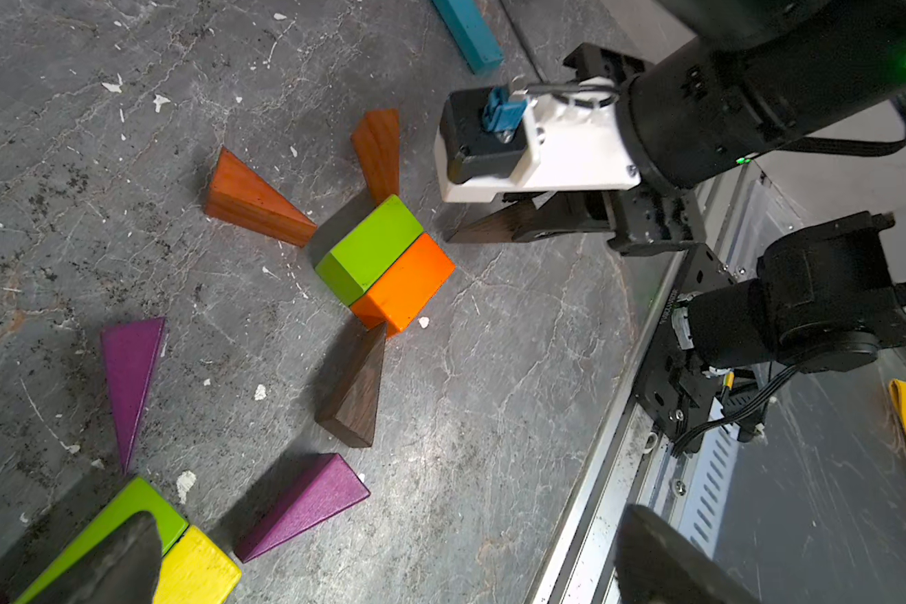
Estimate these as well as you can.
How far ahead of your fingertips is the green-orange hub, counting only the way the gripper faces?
around 186 mm
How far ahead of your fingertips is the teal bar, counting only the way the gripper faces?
around 378 mm
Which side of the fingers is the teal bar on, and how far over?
64 mm right
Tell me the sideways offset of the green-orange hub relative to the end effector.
8 mm left
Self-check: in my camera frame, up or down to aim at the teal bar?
up
